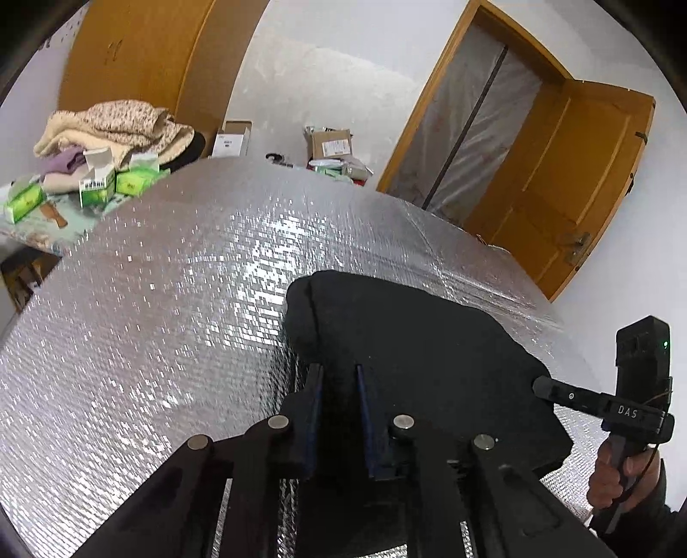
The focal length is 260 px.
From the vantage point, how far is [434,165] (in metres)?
1.57

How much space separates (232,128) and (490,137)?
1674 mm

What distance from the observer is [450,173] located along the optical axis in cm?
160.2

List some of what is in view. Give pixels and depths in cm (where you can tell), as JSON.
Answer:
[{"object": "black garment", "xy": [412, 343]}, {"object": "silver-covered table", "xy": [171, 300], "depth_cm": 18.4}, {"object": "open wooden door", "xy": [579, 184]}]

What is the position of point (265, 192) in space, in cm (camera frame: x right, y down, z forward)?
(-12.1, -17.2, 38.6)

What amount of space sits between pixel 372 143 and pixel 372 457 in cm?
149.1

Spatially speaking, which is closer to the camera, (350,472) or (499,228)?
(350,472)

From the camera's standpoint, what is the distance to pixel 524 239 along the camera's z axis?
1.20 m

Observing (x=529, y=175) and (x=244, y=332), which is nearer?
(x=244, y=332)

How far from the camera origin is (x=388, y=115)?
113.8 centimetres

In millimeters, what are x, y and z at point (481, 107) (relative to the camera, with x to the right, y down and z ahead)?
(952, -1308, 1239)

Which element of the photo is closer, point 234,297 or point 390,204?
point 234,297

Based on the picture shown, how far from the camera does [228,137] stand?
3.508 ft

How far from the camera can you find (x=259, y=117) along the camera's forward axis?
3.665 feet

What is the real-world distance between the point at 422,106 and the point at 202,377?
152.5 centimetres

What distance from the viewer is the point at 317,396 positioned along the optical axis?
95 mm

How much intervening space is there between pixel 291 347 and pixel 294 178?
402 mm

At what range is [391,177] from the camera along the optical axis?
1380 mm
